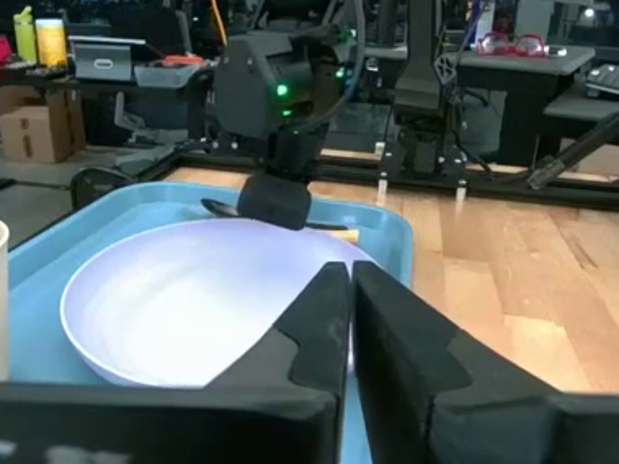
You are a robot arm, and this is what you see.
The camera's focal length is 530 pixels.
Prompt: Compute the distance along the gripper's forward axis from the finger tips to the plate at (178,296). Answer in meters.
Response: Depth-wise, along the approach, the plate at (178,296) lies in front of the fingers by 0.301m.

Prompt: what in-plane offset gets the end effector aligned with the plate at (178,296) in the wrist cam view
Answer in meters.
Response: For the TCP to aim directly at the plate at (178,296), the required in-plane correction is 0.113m left and 0.184m down.

